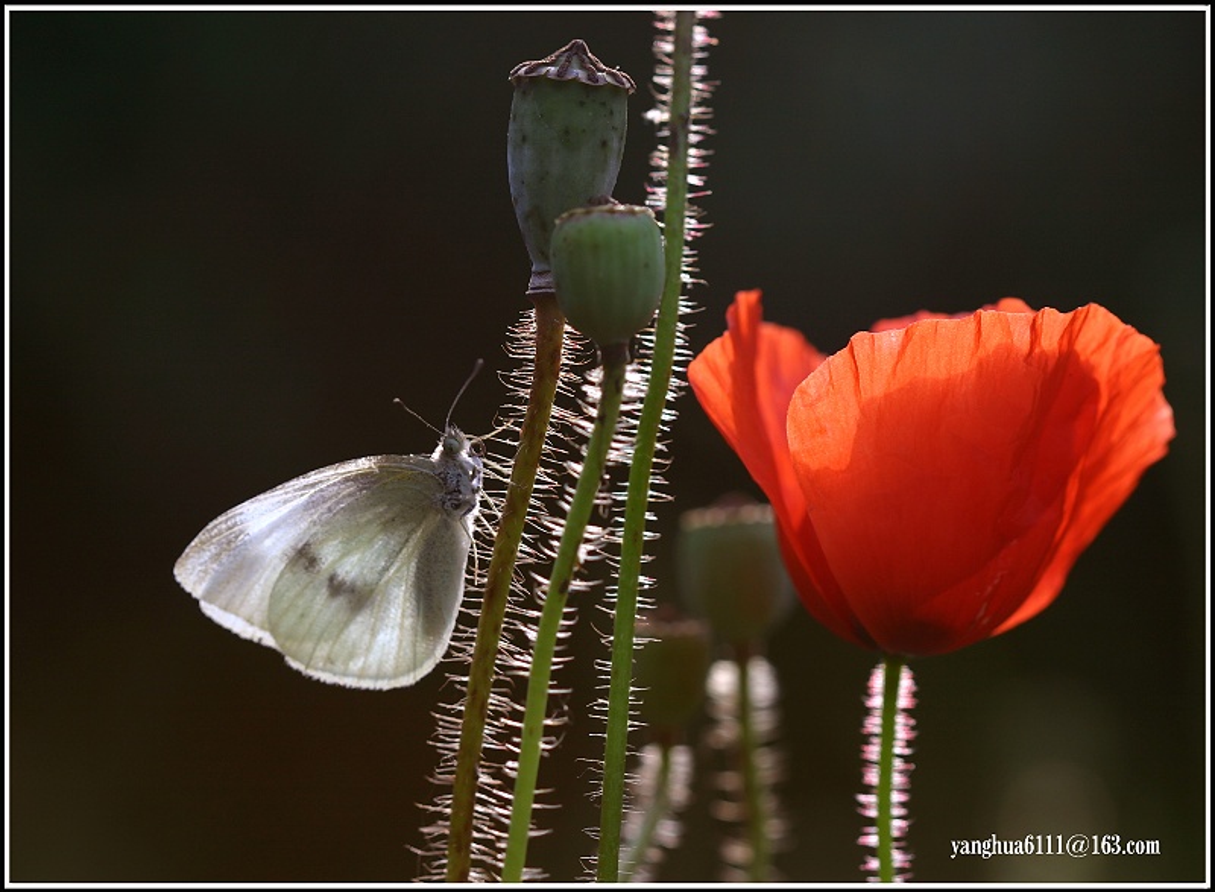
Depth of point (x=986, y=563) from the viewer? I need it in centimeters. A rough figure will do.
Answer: 20 cm
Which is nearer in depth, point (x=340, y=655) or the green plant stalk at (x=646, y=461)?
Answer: the green plant stalk at (x=646, y=461)
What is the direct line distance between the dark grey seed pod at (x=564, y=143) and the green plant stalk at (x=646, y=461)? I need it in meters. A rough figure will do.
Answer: 0.03 m
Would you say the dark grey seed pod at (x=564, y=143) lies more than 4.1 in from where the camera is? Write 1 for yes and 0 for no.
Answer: 1
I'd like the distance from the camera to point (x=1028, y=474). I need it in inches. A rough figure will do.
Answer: 8 in
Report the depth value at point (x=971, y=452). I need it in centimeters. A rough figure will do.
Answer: 20 cm
